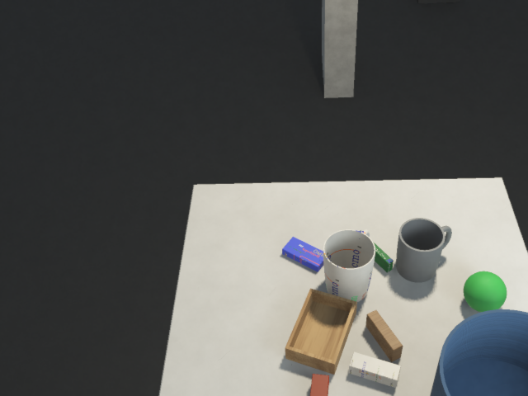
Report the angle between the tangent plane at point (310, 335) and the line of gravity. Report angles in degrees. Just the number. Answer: 90
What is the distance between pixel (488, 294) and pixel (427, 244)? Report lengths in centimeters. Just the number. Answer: 14.8
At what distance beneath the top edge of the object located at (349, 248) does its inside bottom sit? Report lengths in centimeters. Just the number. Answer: 9.7
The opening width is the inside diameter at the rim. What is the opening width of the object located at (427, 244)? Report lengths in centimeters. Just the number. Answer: 6.8
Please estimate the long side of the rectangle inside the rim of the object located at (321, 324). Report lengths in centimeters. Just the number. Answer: 10.9
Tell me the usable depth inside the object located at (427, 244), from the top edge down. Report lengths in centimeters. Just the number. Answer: 8.4
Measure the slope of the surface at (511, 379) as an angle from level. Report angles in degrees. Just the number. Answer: 0
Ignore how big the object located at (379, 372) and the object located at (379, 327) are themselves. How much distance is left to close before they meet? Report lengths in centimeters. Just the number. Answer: 1.4
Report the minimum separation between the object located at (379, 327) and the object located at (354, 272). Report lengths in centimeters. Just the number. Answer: 4.3
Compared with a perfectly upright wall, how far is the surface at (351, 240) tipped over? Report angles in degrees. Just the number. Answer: 1
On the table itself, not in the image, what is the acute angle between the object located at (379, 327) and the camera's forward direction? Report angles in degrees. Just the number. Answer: 22
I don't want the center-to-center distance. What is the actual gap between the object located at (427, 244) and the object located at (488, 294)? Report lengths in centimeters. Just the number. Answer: 5.4
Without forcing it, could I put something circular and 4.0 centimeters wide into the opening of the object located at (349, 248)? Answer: Yes
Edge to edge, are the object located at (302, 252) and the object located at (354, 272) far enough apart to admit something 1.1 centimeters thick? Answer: Yes
